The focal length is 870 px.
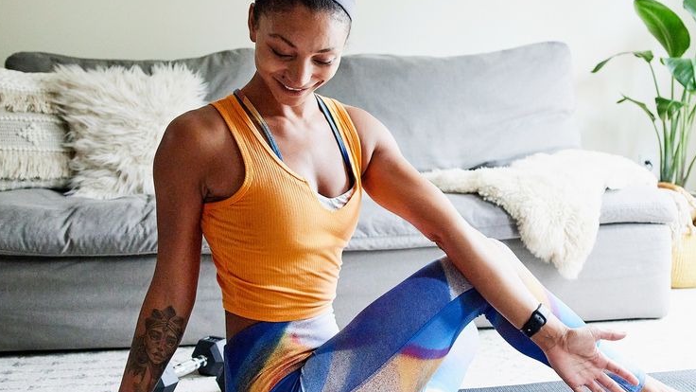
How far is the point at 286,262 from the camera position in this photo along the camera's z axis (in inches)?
57.1

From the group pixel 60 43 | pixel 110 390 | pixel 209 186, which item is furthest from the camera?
pixel 60 43

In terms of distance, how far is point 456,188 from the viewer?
2726mm

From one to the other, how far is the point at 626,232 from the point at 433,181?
630 mm

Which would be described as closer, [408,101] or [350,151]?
[350,151]

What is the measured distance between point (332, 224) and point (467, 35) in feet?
8.20

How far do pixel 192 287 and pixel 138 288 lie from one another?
45.4 inches

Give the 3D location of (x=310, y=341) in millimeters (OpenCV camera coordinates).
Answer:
(-63, 248, 1484)

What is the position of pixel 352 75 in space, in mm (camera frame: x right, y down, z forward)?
(20, -448, 3274)

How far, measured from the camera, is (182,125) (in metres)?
1.41

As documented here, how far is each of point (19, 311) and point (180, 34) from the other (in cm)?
154

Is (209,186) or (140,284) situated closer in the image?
(209,186)

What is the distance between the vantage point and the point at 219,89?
3.26m

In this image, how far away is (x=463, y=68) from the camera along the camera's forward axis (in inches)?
131

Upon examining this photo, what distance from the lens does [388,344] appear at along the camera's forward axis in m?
1.39

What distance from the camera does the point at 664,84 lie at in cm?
384

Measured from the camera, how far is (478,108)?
3287mm

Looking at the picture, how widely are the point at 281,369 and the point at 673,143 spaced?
8.83 ft

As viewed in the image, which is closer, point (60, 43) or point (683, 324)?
point (683, 324)

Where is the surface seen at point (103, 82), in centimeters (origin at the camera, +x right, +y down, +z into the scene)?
(-82, -38, 308)

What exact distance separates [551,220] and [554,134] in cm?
89

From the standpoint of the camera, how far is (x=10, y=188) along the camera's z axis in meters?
2.98

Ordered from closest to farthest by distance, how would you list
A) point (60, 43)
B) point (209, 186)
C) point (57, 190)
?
point (209, 186), point (57, 190), point (60, 43)
